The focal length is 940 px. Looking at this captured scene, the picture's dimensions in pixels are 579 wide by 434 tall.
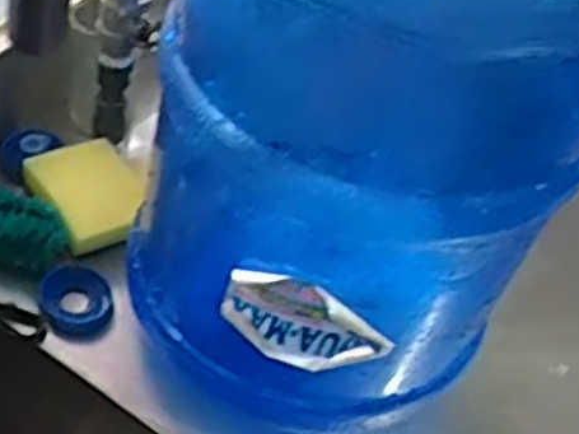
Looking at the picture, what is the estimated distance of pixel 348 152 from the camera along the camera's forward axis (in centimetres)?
48.0

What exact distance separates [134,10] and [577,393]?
1.418ft

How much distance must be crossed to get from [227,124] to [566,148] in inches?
6.54

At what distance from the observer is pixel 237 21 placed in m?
0.47

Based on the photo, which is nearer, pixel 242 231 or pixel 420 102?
pixel 420 102

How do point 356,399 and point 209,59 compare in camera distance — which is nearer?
point 209,59

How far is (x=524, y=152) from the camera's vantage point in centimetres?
49.7

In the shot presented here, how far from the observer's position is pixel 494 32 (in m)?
0.42

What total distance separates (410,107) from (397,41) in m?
0.04

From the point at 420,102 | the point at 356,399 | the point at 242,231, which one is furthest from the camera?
the point at 356,399

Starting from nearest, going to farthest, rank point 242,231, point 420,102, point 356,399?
1. point 420,102
2. point 242,231
3. point 356,399

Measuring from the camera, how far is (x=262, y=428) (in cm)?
63.4

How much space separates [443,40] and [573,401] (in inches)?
16.18

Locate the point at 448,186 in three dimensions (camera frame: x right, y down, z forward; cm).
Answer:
(7.5, -1.4, 50.2)

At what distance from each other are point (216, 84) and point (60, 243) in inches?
9.95

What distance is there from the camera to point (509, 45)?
428mm

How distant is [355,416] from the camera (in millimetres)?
626

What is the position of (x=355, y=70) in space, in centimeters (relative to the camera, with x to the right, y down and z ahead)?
(2.6, -6.4, 44.4)

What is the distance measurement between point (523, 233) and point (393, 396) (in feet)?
0.46

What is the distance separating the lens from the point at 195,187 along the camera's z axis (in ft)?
1.79

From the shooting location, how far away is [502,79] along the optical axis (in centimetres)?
44.6

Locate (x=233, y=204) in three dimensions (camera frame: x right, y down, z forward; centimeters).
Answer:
(-3.3, -0.7, 53.2)
